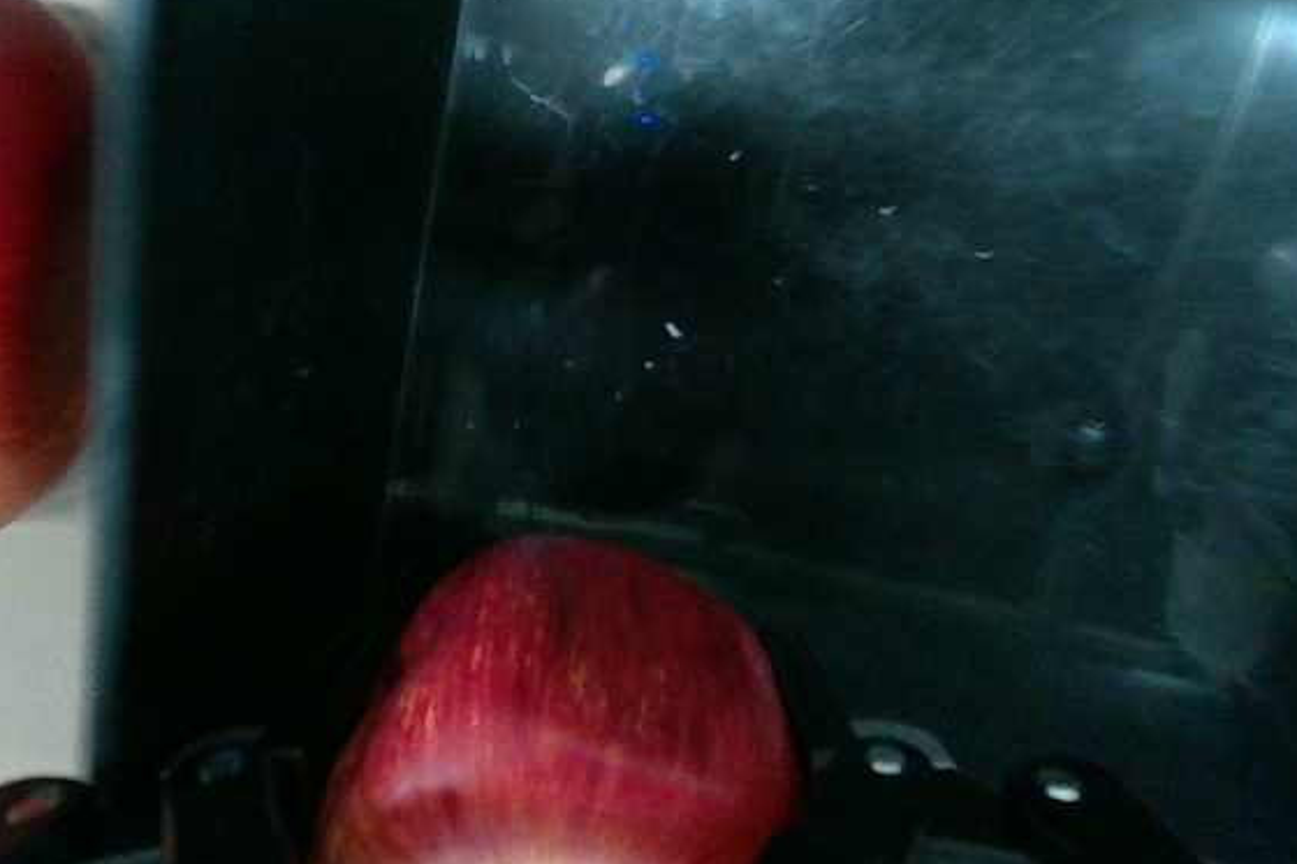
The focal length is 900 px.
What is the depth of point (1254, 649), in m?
0.213
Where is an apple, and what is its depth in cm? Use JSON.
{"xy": [573, 716], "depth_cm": 10.7}
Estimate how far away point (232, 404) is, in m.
0.116
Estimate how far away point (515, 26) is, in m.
0.174
